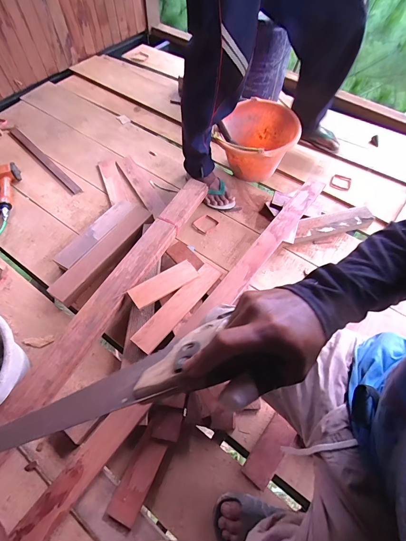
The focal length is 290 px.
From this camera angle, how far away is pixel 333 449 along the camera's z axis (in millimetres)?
423

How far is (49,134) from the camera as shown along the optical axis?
133.7 centimetres

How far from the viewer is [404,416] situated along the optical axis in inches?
13.32

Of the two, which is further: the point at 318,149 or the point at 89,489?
the point at 318,149

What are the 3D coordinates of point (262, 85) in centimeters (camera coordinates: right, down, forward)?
(27.3, -84.7, 134.6)

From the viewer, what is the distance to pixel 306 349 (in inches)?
9.93

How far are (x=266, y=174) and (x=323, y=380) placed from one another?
3.049ft

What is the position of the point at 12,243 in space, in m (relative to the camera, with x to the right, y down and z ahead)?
(-0.655, -0.092, 1.010)

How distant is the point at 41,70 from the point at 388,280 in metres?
1.902

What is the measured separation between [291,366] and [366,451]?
287 millimetres

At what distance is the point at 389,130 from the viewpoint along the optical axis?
1.423m

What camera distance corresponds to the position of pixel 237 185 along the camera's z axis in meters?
1.204

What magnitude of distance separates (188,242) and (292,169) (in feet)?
1.846

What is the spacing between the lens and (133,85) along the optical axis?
157.0 cm

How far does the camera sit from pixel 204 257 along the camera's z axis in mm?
988

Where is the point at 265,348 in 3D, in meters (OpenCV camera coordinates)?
(0.052, 0.066, 0.247)

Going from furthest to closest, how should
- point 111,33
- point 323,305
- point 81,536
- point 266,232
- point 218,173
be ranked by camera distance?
point 111,33 > point 218,173 > point 266,232 > point 81,536 > point 323,305

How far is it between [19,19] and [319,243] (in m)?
1.654

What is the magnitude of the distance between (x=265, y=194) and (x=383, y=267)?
90.6 cm

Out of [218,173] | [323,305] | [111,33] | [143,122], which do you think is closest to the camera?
[323,305]

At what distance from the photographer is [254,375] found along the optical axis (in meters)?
0.258

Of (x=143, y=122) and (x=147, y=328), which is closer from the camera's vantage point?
(x=147, y=328)

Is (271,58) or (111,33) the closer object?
(271,58)
